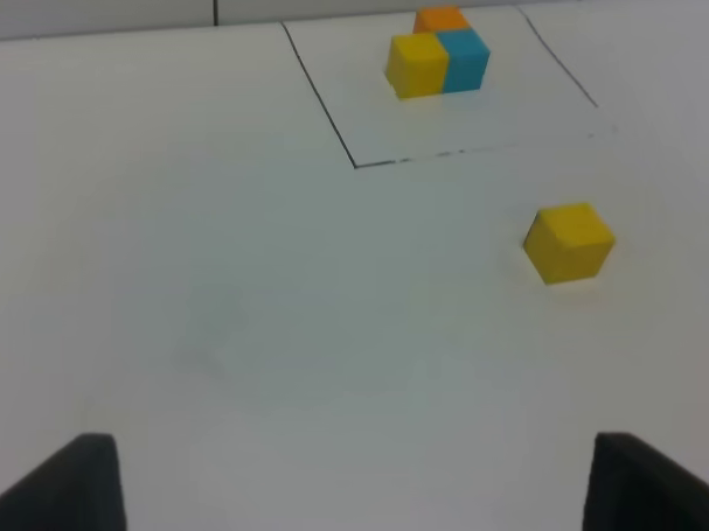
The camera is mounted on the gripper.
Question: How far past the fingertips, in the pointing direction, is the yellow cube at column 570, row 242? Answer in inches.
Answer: around 13.3 inches

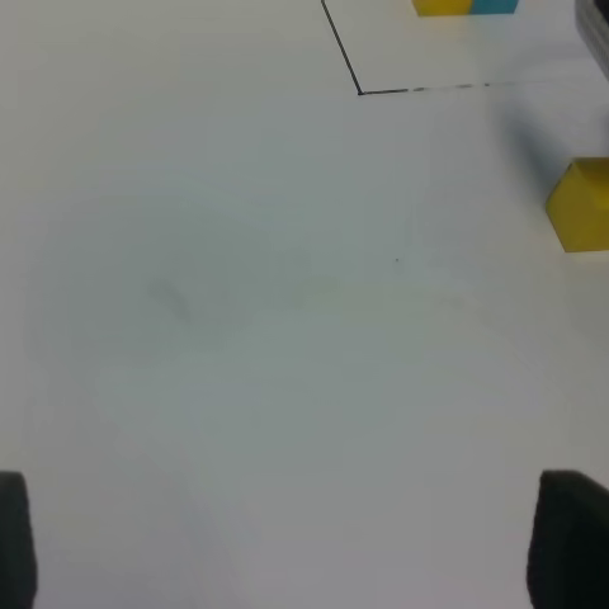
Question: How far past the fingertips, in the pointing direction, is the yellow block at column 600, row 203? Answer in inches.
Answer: around 12.6 inches

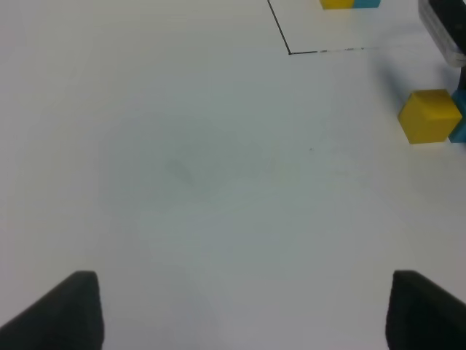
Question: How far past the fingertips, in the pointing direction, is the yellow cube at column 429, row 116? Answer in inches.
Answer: around 12.6 inches

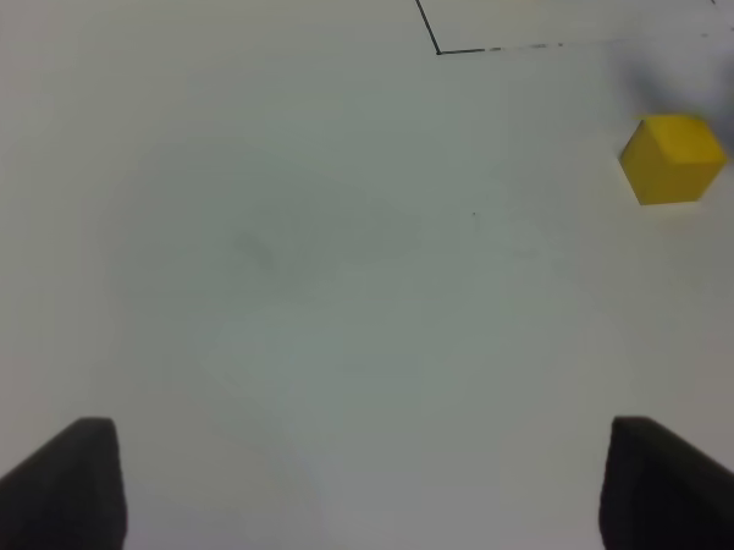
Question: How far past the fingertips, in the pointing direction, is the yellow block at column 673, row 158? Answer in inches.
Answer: around 12.5 inches

